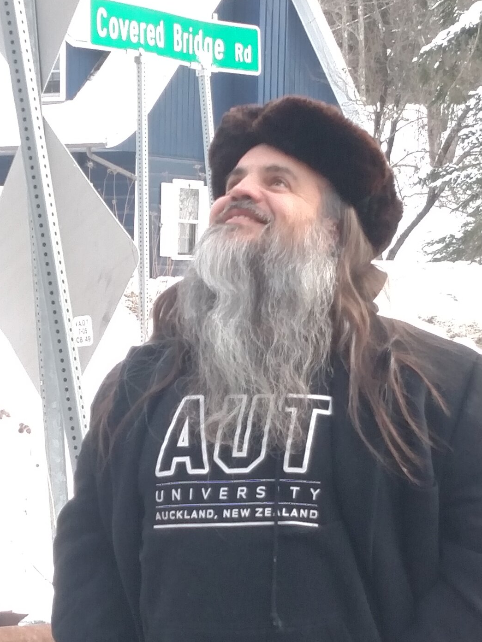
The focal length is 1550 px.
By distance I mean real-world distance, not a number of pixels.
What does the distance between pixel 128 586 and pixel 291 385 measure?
0.40 metres

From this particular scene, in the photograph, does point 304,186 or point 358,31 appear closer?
point 304,186

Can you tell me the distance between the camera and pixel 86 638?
7.64 ft

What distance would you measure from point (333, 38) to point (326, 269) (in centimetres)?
3438

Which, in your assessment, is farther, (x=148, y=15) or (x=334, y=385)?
(x=148, y=15)

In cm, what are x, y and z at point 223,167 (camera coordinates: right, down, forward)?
(-3, -26, 262)

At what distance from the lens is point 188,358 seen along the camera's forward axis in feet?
8.05

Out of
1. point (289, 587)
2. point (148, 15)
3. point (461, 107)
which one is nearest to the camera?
point (289, 587)

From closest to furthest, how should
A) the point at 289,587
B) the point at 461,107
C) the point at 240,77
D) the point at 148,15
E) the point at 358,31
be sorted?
the point at 289,587 → the point at 148,15 → the point at 240,77 → the point at 461,107 → the point at 358,31

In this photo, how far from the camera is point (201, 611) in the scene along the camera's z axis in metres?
2.22

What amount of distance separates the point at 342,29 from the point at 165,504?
1615 inches

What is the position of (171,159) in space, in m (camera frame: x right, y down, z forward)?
(-1.32, -3.07, 29.56)

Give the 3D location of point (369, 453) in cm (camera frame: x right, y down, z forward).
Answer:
(18, 19, 223)

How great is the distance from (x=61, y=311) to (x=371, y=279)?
124 centimetres

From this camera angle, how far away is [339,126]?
2.48 m

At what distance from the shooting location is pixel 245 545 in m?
2.23

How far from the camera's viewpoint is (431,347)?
93.0 inches

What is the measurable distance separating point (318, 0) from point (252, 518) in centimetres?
3550

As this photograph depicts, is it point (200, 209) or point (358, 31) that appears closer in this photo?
point (200, 209)

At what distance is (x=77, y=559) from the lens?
2.42 metres

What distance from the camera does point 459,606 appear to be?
2.17 m

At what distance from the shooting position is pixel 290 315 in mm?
2354

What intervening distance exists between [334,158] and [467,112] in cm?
2960
